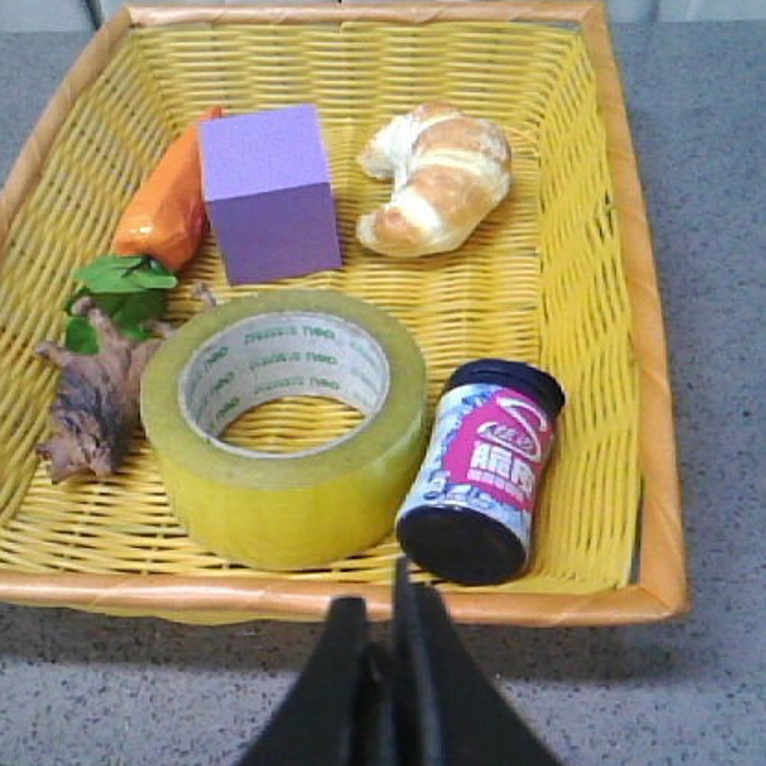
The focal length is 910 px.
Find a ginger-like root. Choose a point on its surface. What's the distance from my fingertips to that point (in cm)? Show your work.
Where the fingertips would meet: pixel (394, 663), depth ≈ 11.7 cm
Ginger-like root: pixel (95, 406), depth ≈ 37.0 cm
Forward = object depth − fingertip depth = 37.0 − 11.7 = 25.3 cm
Right of the fingertips ≈ -11.5 cm
Down from the fingertips ≈ -3.5 cm
Straight-line distance = √(forward² + right² + down²) = √(25.3² + (-11.5)² + (-3.5)²) = 28.0 cm
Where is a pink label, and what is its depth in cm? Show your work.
Location: (497, 453)
Opposite edges: (458, 426), (543, 461)
Size in the image = √((543 − 458)² + (461 − 426)²) = 92 px
Actual size ≈ 3.5 cm
Distance from the camera = focal length × actual size / size in the image = 910 × 3.5 / 92 = 34.6 cm
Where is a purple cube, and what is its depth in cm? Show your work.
Location: (263, 159)
Opposite edges: (255, 114), (281, 278)
Size in the image = √((281 − 255)² + (278 − 114)²) = 166 px
Actual size ≈ 8.2 cm
Distance from the camera = focal length × actual size / size in the image = 910 × 8.2 / 166 = 45.0 cm
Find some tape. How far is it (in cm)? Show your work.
Location: (309, 508)
Opposite edges: (146, 430), (427, 430)
Size in the image = 427 − 146 = 281 px
Actual size ≈ 10.4 cm
Distance from the camera = focal length × actual size / size in the image = 910 × 10.4 / 281 = 33.7 cm
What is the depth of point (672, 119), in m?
0.581
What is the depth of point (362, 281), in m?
0.469
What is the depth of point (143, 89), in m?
0.528
